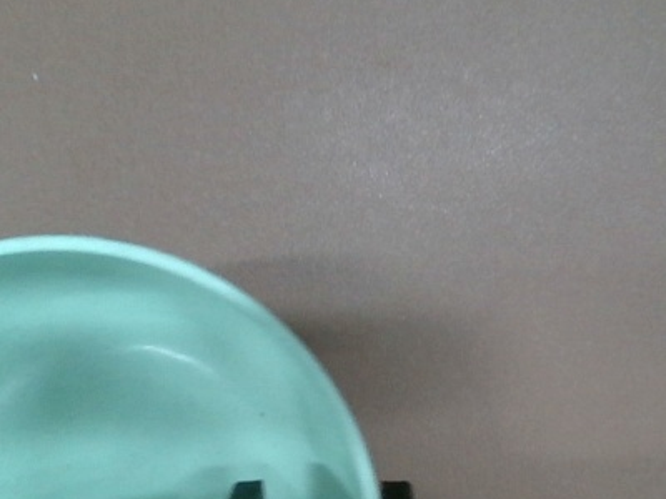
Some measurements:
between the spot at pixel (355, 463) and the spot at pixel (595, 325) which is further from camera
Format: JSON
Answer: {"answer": "spot at pixel (595, 325)"}
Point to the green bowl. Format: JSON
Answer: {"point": [44, 413]}
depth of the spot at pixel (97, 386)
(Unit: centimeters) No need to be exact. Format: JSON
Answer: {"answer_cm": 16}
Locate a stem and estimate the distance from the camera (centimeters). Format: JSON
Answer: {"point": null, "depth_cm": null}
